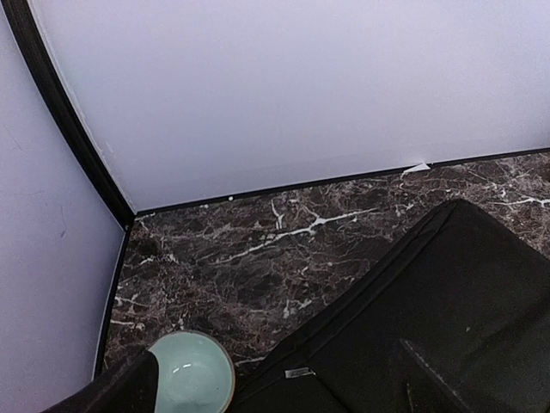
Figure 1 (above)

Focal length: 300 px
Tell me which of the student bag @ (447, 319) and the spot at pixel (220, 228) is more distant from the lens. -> the spot at pixel (220, 228)
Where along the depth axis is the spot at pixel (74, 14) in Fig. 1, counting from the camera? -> ~31.1 cm
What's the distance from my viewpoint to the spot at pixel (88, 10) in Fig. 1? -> ~31.3 cm
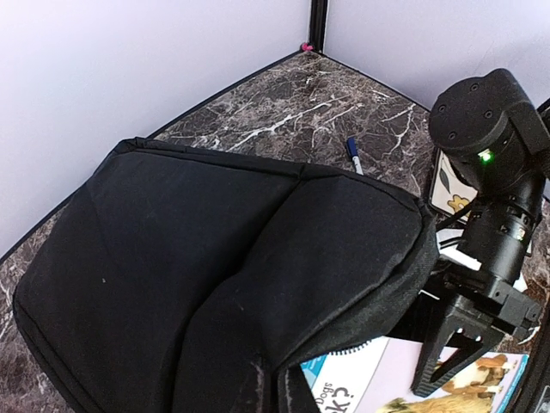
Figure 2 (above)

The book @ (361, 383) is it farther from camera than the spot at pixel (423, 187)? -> nope
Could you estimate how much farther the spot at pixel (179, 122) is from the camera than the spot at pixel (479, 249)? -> ~34.8 cm
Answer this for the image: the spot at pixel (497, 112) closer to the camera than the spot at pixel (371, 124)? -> yep
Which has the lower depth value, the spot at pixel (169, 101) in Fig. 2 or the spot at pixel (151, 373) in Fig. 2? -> the spot at pixel (151, 373) in Fig. 2
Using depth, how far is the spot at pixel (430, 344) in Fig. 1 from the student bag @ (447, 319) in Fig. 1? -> ~3.7 cm
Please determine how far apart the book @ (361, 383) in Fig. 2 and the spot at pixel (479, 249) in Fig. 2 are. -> ~12.8 cm
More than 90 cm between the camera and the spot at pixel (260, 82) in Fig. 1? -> nope
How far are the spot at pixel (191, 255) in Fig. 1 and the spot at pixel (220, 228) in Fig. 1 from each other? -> ~7.1 cm
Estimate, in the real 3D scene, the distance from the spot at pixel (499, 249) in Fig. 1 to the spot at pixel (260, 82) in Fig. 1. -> ~42.4 cm
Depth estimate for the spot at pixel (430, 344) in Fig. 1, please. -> ~26.1 cm
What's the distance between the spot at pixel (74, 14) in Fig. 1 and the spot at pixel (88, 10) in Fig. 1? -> ~2.7 cm
